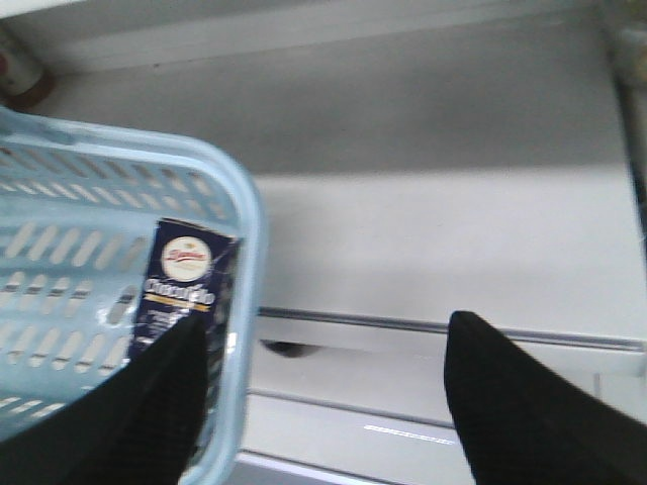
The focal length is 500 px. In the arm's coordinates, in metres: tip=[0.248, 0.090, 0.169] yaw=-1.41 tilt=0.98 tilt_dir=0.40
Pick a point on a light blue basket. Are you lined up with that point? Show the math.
Light blue basket: pixel (86, 189)
Going straight down, the gripper lands at: (442, 466)
Offset right in the picture: about -0.222 m
Offset up in the picture: about 0.179 m
Picture right, in the arm's axes = (cos(yaw), sin(yaw)) = (cos(-1.41), sin(-1.41)) = (0.160, -0.987)
Picture up, in the arm's axes = (-sin(yaw), cos(yaw)) = (0.987, 0.160)
Move = offset right * picture right + offset up * picture up = -0.222 * (0.160, -0.987) + 0.179 * (0.987, 0.160) = (0.141, 0.248) m
New position = tip + move = (0.248, 0.090) + (0.141, 0.248) = (0.389, 0.338) m
Distance to move = sqrt(0.141^2 + 0.248^2) = 0.285 m
Lined up (within 0.02 m)? 0.285 >= 0.02, so no
